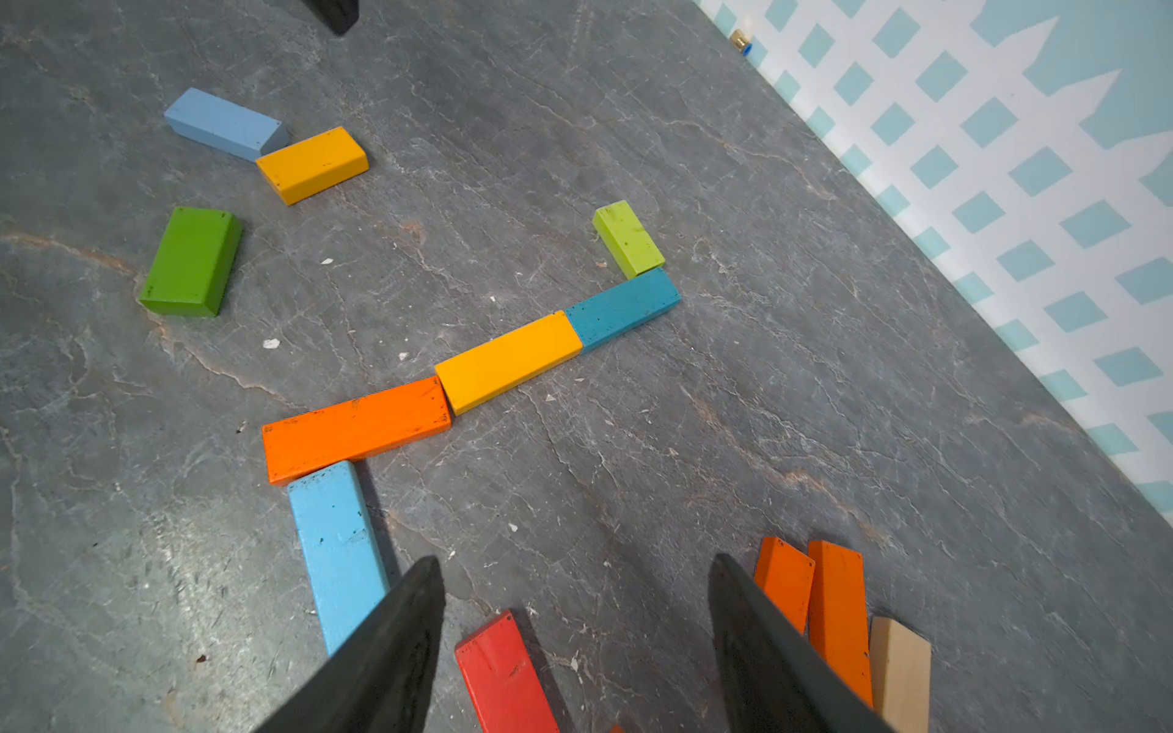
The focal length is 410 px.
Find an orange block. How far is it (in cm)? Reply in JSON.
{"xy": [355, 427], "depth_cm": 22.2}
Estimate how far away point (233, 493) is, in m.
0.209
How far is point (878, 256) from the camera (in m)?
0.419
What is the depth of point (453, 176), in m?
0.321
